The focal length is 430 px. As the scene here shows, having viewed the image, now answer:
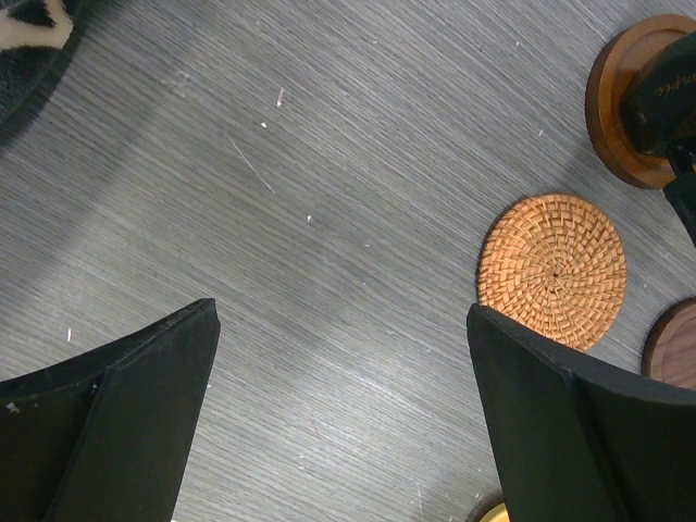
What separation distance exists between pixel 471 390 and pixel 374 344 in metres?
0.071

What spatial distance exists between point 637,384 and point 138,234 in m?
0.219

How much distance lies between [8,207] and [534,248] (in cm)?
28.9

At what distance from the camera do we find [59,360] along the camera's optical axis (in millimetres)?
216

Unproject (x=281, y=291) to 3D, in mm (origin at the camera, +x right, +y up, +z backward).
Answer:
(-37, -16, -238)

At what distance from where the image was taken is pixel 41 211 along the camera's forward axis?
21.0cm

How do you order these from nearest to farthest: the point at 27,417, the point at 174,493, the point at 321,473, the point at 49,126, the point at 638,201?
1. the point at 27,417
2. the point at 174,493
3. the point at 49,126
4. the point at 321,473
5. the point at 638,201

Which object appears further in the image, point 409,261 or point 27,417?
point 409,261

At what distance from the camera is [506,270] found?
0.855 ft

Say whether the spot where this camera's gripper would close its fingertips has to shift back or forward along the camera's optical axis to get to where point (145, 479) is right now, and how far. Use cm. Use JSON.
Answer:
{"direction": "back", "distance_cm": 5.4}

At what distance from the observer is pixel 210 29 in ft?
0.727

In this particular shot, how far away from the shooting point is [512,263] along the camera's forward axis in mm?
261

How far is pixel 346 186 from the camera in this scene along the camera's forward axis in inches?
9.52

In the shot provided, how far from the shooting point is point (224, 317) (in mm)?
232

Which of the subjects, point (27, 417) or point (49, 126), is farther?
point (49, 126)

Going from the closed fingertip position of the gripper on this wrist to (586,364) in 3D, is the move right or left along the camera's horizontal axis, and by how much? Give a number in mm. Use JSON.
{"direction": "right", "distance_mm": 54}

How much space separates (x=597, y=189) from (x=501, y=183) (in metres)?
0.070

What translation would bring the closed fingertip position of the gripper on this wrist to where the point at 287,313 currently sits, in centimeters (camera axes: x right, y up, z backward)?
(-3.2, -1.2, -9.0)

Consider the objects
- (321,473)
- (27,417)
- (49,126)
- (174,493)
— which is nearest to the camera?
(27,417)

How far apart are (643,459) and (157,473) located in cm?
10.0

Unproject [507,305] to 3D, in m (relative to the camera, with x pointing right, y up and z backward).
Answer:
(0.098, -0.026, -0.262)

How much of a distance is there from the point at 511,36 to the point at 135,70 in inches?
8.50

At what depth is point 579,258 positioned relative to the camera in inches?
10.65

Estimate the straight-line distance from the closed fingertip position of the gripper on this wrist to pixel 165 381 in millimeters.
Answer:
63

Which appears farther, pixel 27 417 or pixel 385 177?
pixel 385 177

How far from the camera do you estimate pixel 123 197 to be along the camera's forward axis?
21.8cm

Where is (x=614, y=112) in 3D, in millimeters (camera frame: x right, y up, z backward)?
(166, 93, -263)
